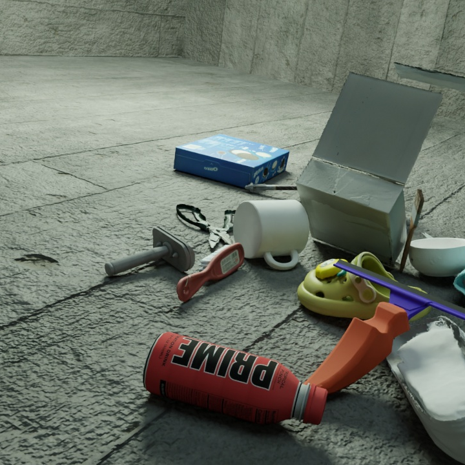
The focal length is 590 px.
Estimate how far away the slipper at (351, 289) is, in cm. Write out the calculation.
Edge pixels: (296, 291), (390, 291)
Actual size parallel to the image plane: about 12.5 cm
Size in the image = 390 - 296 = 94 px
Distance from the camera = focal length * actual size / size in the image = 590 * 12.5 / 94 = 78.5 cm
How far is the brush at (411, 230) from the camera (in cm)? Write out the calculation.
Edge pixels: (422, 190), (400, 272)
Actual size parallel to the image plane: about 13.7 cm
Size in the image = sqrt((422 - 400)^2 + (272 - 190)^2) = 85 px
Distance from the camera = focal length * actual size / size in the image = 590 * 13.7 / 85 = 95.1 cm
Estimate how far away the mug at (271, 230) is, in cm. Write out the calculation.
Edge pixels: (233, 234), (310, 234)
Actual size parallel to the image plane: about 12.3 cm
Size in the image = 310 - 233 = 77 px
Distance from the camera = focal length * actual size / size in the image = 590 * 12.3 / 77 = 94.2 cm
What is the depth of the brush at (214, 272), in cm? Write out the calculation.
Edge pixels: (177, 296), (243, 249)
Actual size parallel to the image plane: about 11.5 cm
Size in the image = sqrt((243 - 177)^2 + (296 - 249)^2) = 81 px
Distance from the camera = focal length * actual size / size in the image = 590 * 11.5 / 81 = 83.8 cm
